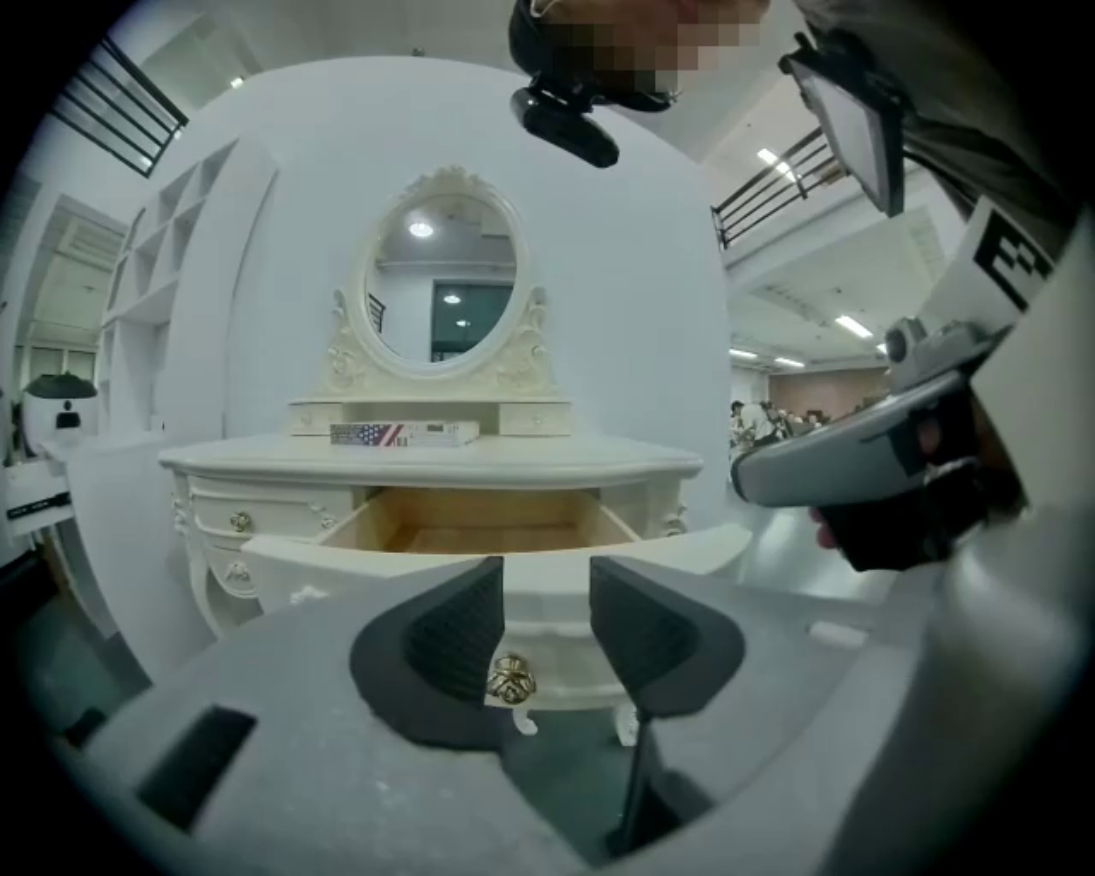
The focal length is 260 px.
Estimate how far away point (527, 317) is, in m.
0.692
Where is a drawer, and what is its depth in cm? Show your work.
Pixel: (519, 418)
Edges: (500, 419), (570, 419)
Apparent size = 570 - 500 = 70 px
Physical size ≈ 16.6 cm
Depth = focal length · physical size / apparent size = 260 · 16.6 / 70 = 61.7 cm
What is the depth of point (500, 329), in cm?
67.5
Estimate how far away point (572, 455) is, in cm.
35.0
